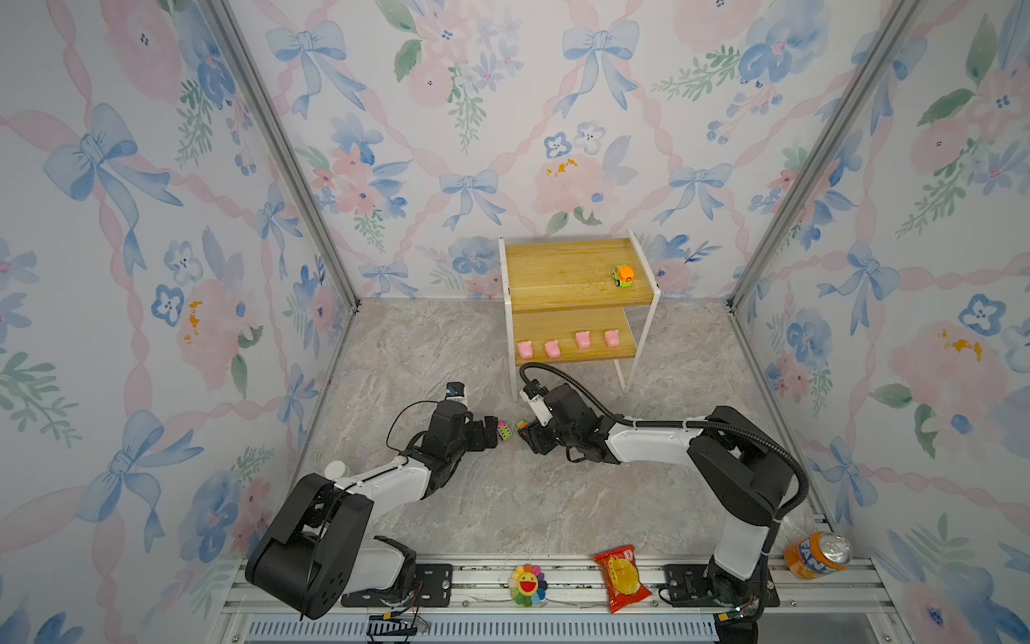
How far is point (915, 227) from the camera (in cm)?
69.3
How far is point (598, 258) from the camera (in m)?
0.84
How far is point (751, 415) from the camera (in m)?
0.99
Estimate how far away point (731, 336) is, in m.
1.15
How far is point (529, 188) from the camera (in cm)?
98.5
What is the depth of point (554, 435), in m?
0.80
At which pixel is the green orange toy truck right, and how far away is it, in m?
(623, 275), 0.767 m
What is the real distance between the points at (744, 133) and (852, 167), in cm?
22.4
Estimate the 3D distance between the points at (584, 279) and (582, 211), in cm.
31.3
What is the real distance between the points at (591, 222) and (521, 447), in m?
0.60
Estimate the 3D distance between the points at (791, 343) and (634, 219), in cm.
50.6
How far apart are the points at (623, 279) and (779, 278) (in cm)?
57.7
